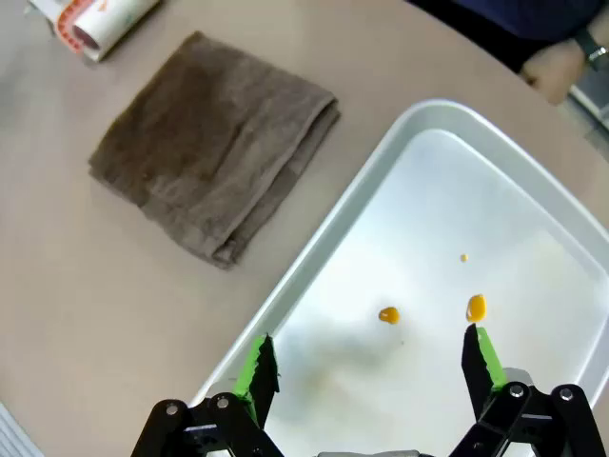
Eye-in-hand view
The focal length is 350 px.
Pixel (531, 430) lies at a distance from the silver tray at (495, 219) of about 0.210 meters.
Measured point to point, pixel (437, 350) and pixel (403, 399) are 0.044 meters apart.
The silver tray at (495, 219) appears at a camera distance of 0.252 meters.
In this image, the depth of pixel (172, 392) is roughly 0.236 meters.
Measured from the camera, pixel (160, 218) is 0.237 meters away.
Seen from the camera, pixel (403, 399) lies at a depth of 0.232 meters.
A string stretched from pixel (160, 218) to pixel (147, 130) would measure 0.079 meters.
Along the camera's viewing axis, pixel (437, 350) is 0.237 meters out.
